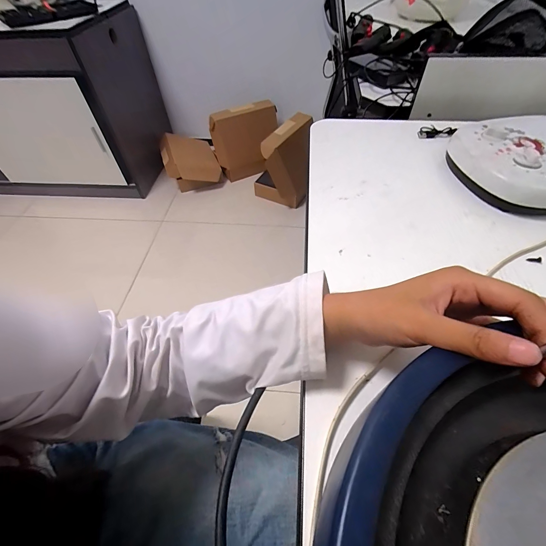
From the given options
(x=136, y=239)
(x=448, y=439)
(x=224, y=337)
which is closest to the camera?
(x=448, y=439)

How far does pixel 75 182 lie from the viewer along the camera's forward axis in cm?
155.7

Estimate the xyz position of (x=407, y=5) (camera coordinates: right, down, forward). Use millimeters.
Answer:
(428, -853, 924)

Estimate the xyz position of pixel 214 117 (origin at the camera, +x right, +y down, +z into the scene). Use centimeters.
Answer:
(-29.4, -78.0, 145.2)

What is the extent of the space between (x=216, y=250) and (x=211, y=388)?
1.229 metres

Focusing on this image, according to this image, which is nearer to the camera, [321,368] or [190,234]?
[321,368]

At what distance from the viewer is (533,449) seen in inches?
6.10

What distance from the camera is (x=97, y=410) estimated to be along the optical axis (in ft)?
0.757

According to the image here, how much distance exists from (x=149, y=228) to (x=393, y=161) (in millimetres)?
1314

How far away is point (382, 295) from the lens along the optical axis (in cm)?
21.0

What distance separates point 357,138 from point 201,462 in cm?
52.9

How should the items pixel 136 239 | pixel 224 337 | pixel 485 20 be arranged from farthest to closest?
1. pixel 136 239
2. pixel 485 20
3. pixel 224 337

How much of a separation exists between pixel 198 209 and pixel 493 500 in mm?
1505

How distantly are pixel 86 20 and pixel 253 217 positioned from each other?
952mm

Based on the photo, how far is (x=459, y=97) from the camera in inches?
21.97

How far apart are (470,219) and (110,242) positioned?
5.148 ft

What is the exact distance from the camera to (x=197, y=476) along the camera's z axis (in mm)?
329

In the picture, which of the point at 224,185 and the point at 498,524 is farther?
the point at 224,185

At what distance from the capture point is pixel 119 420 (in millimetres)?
253

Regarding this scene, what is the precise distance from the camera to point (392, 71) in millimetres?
625

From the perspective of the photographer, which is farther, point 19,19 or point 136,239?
point 136,239

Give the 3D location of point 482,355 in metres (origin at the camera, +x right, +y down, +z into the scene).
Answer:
(0.115, 0.045, 0.159)

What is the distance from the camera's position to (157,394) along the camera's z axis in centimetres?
26.7
